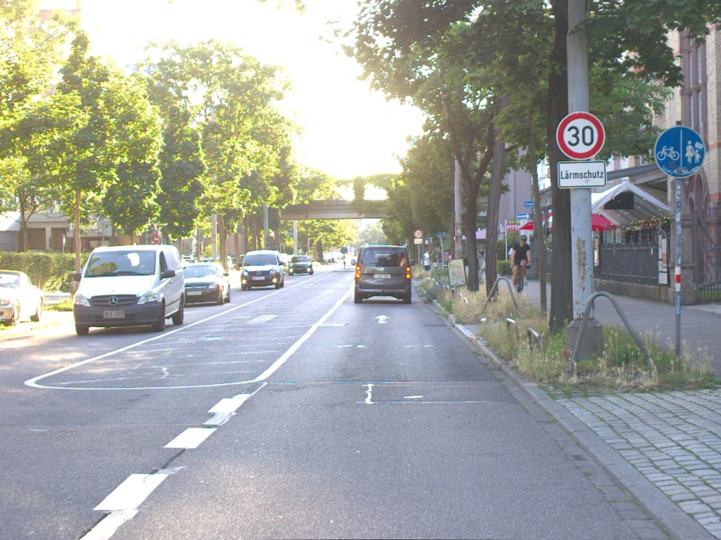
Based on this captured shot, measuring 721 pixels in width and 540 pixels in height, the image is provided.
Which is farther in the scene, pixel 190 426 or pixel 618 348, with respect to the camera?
pixel 618 348

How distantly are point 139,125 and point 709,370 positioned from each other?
110ft

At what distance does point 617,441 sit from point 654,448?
0.57 m

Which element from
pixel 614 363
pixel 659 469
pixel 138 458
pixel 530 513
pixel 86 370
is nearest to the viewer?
pixel 530 513

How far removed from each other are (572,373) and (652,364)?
110 centimetres

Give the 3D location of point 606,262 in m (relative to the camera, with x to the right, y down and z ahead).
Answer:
(7.77, -0.23, 48.58)

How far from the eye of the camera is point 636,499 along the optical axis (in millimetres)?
9429

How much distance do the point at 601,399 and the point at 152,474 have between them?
6.17m

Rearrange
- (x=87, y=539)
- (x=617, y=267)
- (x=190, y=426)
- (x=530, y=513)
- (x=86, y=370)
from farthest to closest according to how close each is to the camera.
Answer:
(x=617, y=267)
(x=86, y=370)
(x=190, y=426)
(x=530, y=513)
(x=87, y=539)

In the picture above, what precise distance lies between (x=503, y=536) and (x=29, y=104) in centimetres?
2848

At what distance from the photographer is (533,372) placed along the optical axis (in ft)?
61.6

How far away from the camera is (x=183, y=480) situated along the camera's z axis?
34.2 feet

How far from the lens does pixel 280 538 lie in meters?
8.29

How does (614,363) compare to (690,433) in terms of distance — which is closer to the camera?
(690,433)

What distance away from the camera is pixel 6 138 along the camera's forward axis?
34.0 m

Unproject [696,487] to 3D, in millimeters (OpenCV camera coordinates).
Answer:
(2130, 1367, 9760)

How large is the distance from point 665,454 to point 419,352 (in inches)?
491

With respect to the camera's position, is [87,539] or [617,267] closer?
[87,539]

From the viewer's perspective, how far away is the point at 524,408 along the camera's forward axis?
15.0 metres

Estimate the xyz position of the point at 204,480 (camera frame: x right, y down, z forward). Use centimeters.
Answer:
(-105, 141, 1040)

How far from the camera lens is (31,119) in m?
34.1

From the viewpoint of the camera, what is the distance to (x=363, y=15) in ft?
67.9

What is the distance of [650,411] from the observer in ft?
45.3
